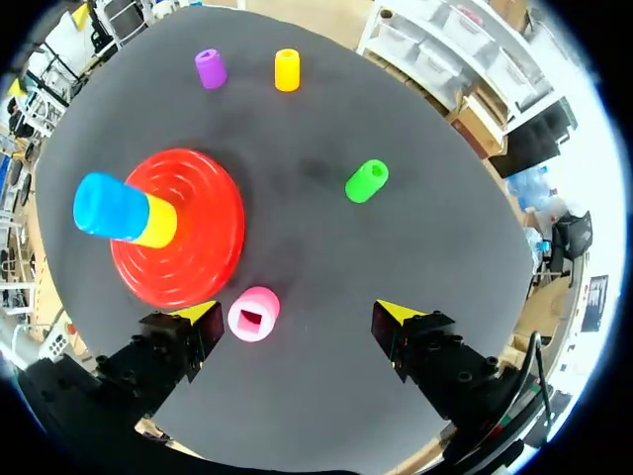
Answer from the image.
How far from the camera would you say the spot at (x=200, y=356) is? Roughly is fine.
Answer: 7 cm
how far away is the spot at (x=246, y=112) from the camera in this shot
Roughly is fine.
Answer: 22 cm
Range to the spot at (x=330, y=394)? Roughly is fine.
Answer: 19 cm
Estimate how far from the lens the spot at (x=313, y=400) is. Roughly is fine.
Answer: 18 cm
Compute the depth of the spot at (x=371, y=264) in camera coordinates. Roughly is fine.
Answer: 21 cm
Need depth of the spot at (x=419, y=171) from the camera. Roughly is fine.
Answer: 22 cm
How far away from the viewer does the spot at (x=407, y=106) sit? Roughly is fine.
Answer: 23 cm
